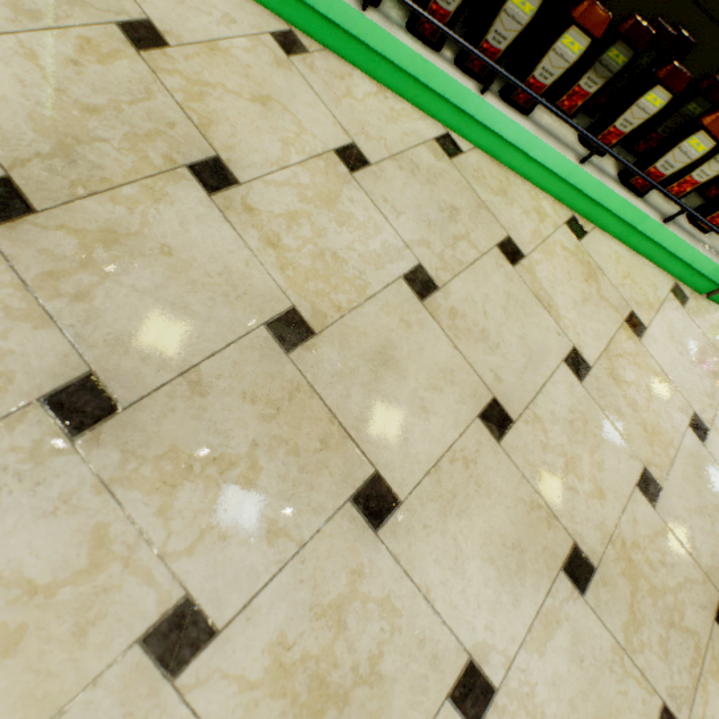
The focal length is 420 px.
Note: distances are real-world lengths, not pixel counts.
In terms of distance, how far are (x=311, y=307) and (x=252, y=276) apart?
161mm

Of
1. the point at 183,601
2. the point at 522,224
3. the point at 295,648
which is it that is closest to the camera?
the point at 183,601

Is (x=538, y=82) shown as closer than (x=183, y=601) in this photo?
No

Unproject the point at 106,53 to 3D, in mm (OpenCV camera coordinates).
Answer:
(-625, -757, 1026)

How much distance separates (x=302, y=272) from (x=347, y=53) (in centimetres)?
87

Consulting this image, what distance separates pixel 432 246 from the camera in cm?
130

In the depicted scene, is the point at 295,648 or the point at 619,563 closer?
the point at 295,648

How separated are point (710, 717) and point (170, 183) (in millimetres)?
1979

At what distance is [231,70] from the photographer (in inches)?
46.6

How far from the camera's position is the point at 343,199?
1209 mm

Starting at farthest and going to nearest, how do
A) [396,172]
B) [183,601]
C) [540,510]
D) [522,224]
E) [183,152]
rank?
[522,224] > [396,172] > [540,510] > [183,152] > [183,601]

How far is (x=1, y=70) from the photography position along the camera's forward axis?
35.5 inches

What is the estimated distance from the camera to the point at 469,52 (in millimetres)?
1328

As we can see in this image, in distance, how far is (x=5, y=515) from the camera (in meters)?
0.68

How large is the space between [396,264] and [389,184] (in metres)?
0.29

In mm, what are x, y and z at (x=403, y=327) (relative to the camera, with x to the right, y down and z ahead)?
(119, -88, 1152)

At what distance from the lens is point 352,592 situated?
87 cm

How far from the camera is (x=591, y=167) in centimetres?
160

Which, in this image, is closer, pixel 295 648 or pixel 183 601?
pixel 183 601

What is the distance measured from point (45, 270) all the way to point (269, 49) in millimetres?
963

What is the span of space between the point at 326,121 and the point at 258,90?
0.21 m

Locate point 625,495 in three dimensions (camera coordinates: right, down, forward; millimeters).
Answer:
(817, 417, 1318)

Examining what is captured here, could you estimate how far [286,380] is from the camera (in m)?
0.96
